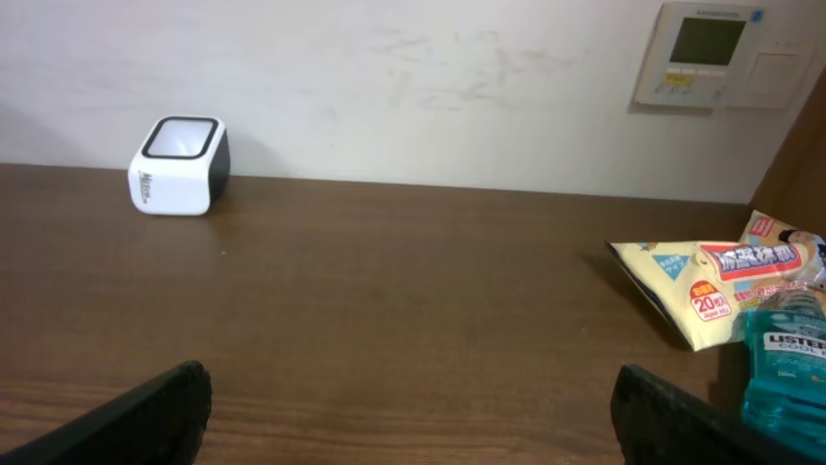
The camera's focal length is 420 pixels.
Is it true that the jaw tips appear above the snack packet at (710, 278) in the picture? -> no
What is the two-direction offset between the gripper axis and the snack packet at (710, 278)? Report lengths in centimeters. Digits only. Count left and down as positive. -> [-27.9, 12.9]
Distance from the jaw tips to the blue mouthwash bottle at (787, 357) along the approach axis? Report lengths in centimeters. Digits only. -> 17.5
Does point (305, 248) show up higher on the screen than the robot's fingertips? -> yes
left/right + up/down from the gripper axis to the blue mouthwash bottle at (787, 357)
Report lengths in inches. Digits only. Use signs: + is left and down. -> [-11.1, 5.7]
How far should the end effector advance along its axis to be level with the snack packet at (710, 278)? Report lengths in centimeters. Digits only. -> 26.5
